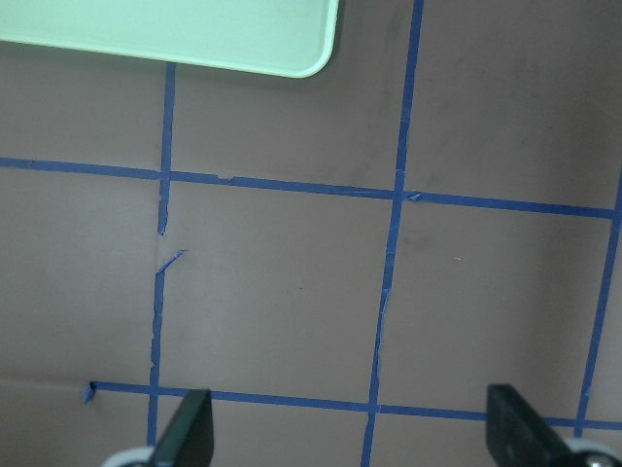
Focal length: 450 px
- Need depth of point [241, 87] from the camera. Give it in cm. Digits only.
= 45.5
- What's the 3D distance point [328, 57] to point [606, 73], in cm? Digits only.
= 28.4
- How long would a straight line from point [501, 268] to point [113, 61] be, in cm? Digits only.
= 45.3
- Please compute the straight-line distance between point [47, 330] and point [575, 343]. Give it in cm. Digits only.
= 57.7
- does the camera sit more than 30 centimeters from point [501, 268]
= Yes
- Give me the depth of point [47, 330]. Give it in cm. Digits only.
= 48.8
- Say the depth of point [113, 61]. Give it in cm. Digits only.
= 45.1
